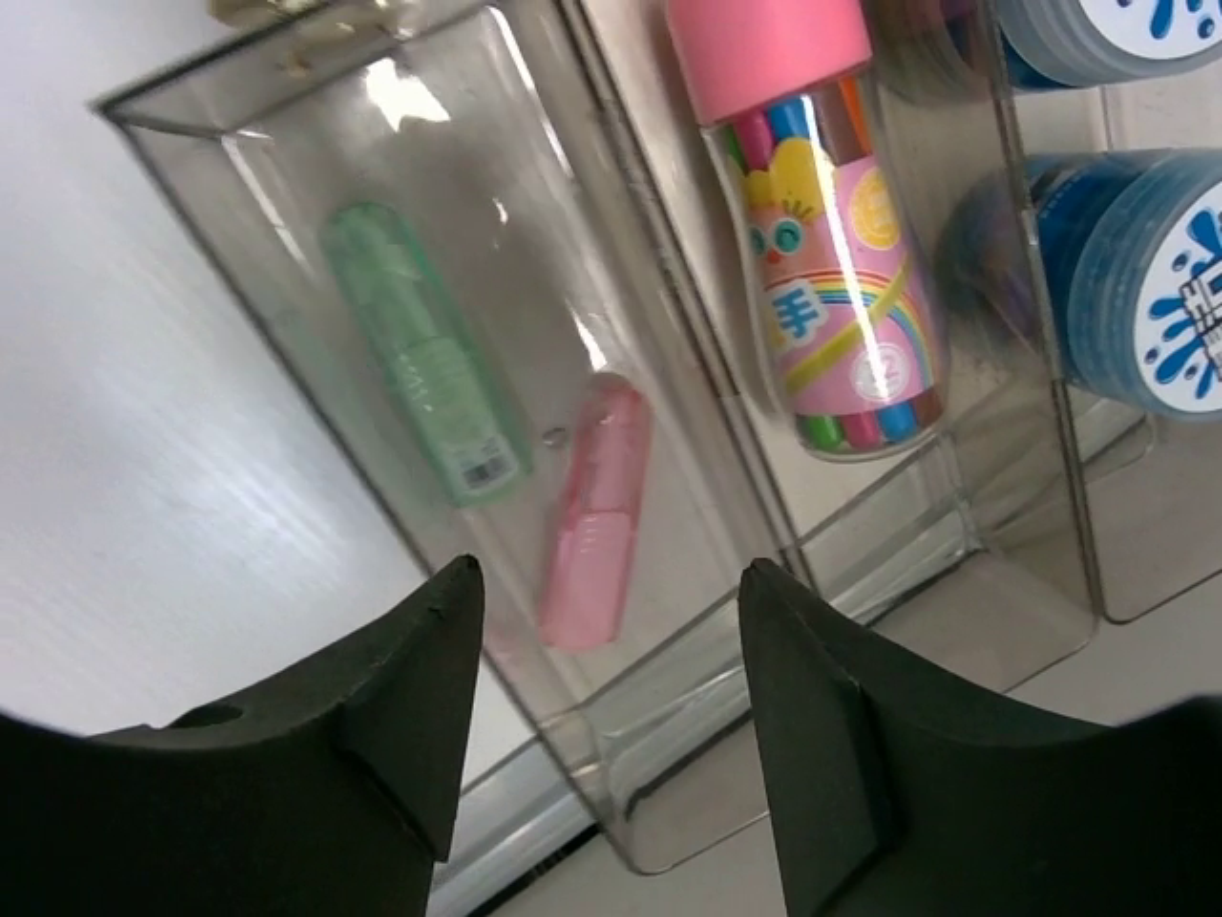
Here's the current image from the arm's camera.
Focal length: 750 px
**Question:** Planning a pinch grasp on the pink marker at (604, 488): how wide is it?
**Answer:** 2.5 centimetres

**Question:** Where along the depth axis is the pink marker at (604, 488), counting from the camera?
**Answer:** 23.6 centimetres

